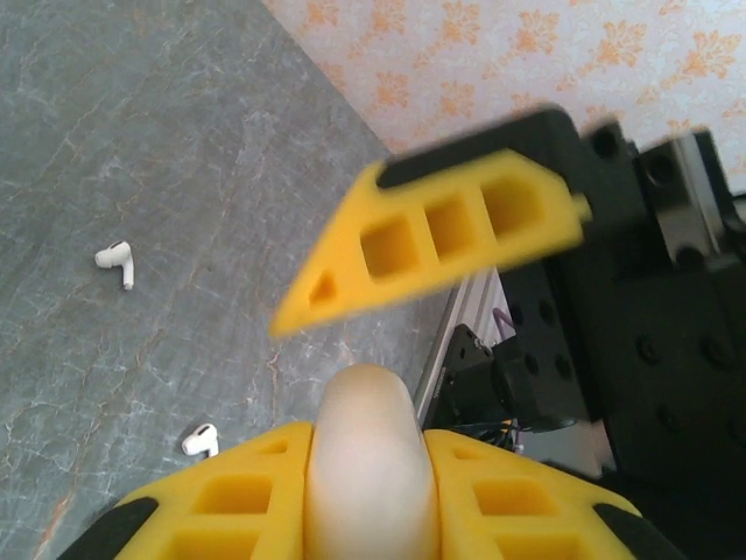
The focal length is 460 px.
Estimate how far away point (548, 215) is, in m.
0.086
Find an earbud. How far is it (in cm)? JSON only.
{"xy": [203, 440], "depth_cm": 29.4}
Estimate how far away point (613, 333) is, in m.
0.113
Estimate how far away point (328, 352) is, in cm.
41.0
